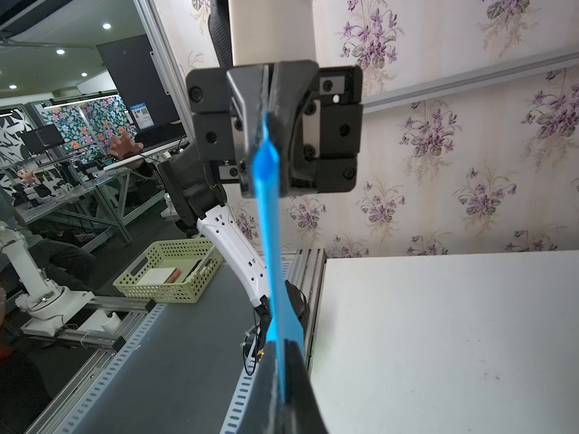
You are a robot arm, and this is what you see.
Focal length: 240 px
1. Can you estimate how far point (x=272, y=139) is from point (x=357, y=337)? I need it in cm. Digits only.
52.6
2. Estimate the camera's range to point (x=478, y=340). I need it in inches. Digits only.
18.3
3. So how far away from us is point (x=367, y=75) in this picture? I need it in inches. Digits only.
21.4
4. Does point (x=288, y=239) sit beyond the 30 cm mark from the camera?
yes
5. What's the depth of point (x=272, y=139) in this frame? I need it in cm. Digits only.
8.5
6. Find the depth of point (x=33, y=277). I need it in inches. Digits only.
28.4
